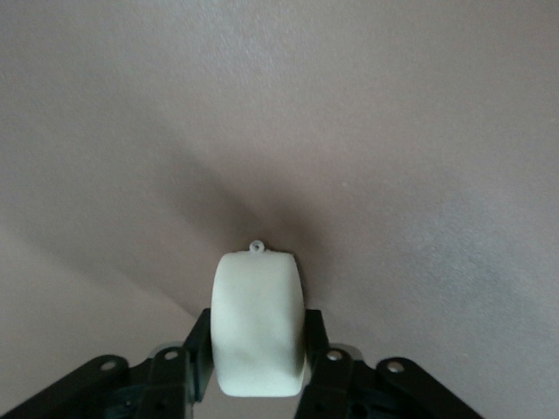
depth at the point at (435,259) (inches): 6.2
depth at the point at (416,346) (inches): 6.7
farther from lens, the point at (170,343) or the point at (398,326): point at (398,326)
